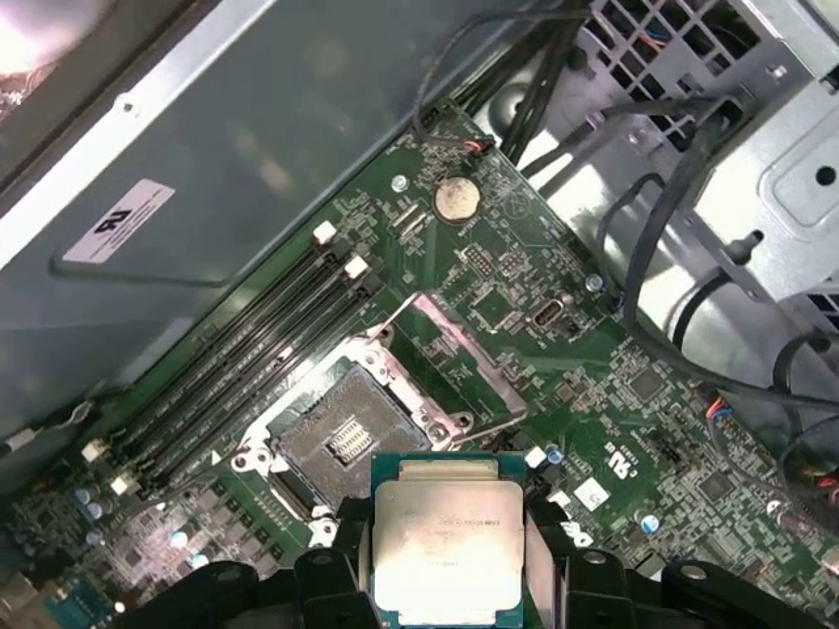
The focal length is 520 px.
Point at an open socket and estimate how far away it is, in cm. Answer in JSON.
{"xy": [345, 439], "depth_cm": 24.8}
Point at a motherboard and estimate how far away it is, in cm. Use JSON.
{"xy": [628, 431], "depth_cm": 24.5}
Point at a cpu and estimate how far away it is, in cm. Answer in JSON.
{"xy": [448, 540], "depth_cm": 14.3}
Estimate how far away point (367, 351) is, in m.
0.242
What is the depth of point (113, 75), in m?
0.095
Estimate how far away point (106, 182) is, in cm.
11.9
